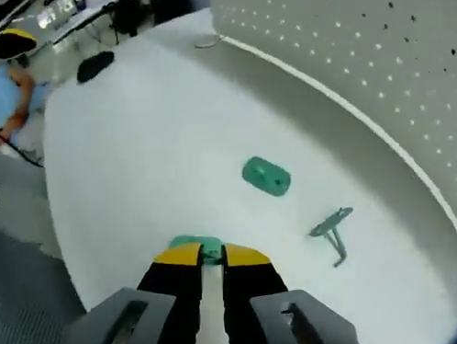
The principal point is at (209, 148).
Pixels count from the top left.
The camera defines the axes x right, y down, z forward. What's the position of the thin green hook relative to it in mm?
(100, 63, 128)
